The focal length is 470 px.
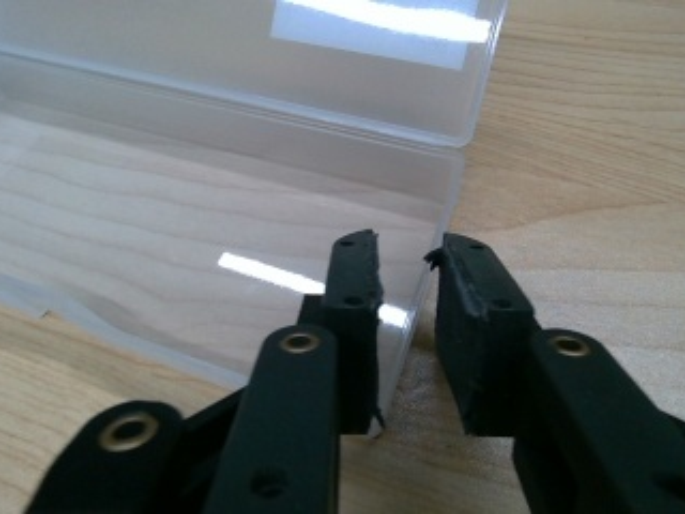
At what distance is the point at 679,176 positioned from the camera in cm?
13.1

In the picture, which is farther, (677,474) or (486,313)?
(486,313)

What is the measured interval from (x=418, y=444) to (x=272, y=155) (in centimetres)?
9.5

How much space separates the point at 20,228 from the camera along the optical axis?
0.471 ft

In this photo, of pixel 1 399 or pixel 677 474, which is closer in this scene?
pixel 677 474

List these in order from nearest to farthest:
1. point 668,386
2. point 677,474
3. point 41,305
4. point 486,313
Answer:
point 677,474 < point 486,313 < point 668,386 < point 41,305

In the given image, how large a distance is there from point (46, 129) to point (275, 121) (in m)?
0.086

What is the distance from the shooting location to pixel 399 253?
111 mm

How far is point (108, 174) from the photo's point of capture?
5.95 inches

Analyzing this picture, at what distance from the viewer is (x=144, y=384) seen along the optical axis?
0.115 meters

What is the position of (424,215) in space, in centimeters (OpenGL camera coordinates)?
(2.4, 1.2, -13.2)

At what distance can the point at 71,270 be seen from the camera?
134 mm

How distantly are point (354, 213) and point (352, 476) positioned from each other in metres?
0.069

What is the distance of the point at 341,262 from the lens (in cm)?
8.7

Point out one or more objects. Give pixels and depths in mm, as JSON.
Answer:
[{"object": "box", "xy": [131, 193], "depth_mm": 146}]

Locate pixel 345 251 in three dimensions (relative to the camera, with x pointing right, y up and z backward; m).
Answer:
(0.001, 0.001, -0.090)

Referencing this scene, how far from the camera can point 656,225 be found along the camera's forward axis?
0.123 meters

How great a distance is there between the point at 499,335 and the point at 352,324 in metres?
0.023
